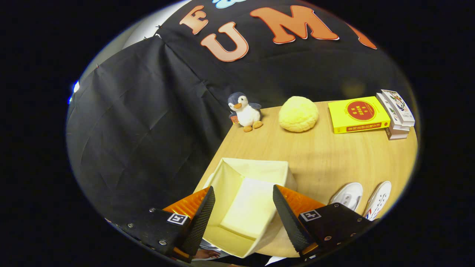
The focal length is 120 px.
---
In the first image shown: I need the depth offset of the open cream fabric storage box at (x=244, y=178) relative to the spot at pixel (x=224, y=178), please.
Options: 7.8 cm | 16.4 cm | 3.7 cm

7.8 cm

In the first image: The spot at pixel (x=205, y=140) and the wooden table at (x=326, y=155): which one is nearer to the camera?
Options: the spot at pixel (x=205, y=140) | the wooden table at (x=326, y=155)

the wooden table at (x=326, y=155)

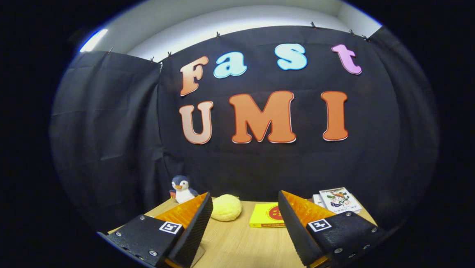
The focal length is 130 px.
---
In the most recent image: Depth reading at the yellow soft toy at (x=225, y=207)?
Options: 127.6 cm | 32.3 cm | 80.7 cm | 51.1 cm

51.1 cm

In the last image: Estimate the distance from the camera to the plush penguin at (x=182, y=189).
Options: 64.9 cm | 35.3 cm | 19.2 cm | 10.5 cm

64.9 cm

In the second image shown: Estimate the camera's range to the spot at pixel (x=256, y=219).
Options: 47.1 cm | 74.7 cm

47.1 cm

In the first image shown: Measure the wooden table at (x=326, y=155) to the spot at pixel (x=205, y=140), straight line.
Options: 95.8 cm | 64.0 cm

95.8 cm

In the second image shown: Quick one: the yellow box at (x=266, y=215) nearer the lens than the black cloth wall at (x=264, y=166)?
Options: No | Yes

Yes

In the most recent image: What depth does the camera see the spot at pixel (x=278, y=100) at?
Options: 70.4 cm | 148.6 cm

70.4 cm

